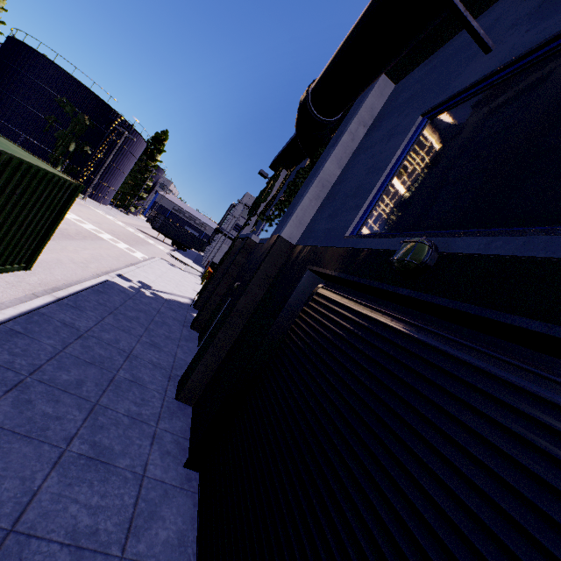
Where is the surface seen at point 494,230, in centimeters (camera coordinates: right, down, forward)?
(180, -41, 235)

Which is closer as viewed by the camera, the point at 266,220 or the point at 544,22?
the point at 544,22

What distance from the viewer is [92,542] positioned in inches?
133

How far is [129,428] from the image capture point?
211 inches

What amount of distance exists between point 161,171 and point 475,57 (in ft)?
228

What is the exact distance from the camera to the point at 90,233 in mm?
20469

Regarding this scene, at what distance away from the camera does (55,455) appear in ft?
13.4

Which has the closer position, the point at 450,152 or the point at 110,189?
the point at 450,152

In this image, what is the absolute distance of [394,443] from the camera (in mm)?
2379

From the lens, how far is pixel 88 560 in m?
3.21

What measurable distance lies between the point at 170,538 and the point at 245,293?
466 cm

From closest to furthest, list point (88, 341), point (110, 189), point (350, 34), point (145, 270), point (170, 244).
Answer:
point (350, 34), point (88, 341), point (145, 270), point (110, 189), point (170, 244)

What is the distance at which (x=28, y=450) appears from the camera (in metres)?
3.93

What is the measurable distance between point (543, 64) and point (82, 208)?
36.0 meters

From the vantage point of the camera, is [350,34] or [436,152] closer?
[436,152]

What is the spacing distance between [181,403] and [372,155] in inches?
290

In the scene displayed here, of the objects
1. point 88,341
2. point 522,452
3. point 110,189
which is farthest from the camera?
point 110,189

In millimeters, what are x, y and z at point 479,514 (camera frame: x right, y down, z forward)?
(1195, 1406, 1688)

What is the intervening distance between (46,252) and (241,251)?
27.2ft

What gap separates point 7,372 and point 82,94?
144 ft

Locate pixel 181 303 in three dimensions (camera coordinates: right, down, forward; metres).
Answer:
(-5.65, 1.33, 16.06)

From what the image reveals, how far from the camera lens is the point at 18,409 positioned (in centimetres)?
440

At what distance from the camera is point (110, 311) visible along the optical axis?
9.63m
